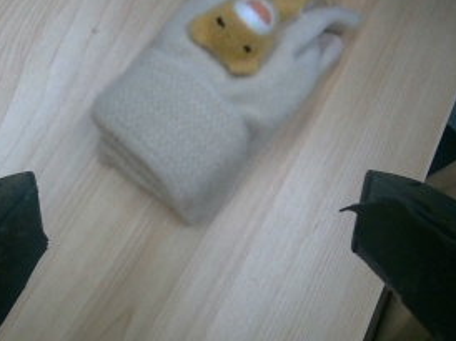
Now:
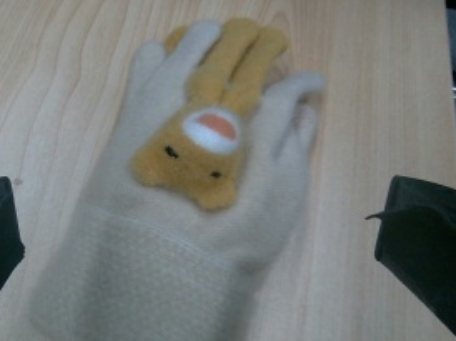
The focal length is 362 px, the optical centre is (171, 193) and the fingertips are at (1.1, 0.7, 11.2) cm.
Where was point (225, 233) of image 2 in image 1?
[241, 93]
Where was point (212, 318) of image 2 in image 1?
[214, 145]
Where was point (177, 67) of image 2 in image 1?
out of view
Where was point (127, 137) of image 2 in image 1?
[191, 7]
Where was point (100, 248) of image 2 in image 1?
[152, 76]
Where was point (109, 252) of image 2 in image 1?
[157, 79]
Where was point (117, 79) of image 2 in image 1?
out of view
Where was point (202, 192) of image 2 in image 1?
[233, 60]
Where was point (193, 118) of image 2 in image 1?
[244, 1]
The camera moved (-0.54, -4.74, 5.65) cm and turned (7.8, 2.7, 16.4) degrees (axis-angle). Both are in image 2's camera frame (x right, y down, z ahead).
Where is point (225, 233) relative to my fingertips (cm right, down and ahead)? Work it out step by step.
Match in image 1: (241, 93)
Lens distortion: small
Without the rotation = (241, 93) rotated by (-7.8, -2.7, -16.4) degrees = (199, 132)
Shift in y = 132 - 233 = -101 px
Pixels from centre = 132 - 193 = -61 px
Depth = (focal length * move down - pixels from centre * move ahead) / shift = (362 * (-4.74) - (-61) * 5.65) / (-101) = (-1715.88 - (-344.65)) / (-101) = -1371.23 / (-101) = 13.6 cm
Right of the camera = (x - centre x) * depth / focal length = (225 - 171) * 13.6 / 362 = 2.0 cm
Down from the camera = (y - centre y) * depth / focal length = (233 - 193) * 13.6 / 362 = 1.5 cm
Offset = (right, down, depth) - fingertips = (2.0, 1.5, 13.6) - (1.1, 0.7, 11.2) = (0.9, 0.8, 2.4) cm
Between the fingers? no
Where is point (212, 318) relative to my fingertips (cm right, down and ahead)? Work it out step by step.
Match in image 1: (214, 145)
Lens distortion: small
Without the rotation = (214, 145) rotated by (-7.8, -2.7, -16.4) degrees = (189, 186)
Shift in y = 186 - 318 = -132 px
Pixels from centre = 186 - 193 = -7 px
Depth = (focal length * move down - pixels from centre * move ahead) / shift = (362 * (-4.74) - (-7) * 5.65) / (-132) = (-1715.88 - (-39.55)) / (-132) = -1676.33 / (-132) = 12.7 cm
Right of the camera = (x - centre x) * depth / focal length = (212 - 171) * 12.7 / 362 = 1.4 cm
Down from the camera = (y - centre y) * depth / focal length = (318 - 193) * 12.7 / 362 = 4.4 cm
Offset = (right, down, depth) - fingertips = (1.4, 4.4, 12.7) - (1.1, 0.7, 11.2) = (0.3, 3.7, 1.5) cm
Between the fingers? no
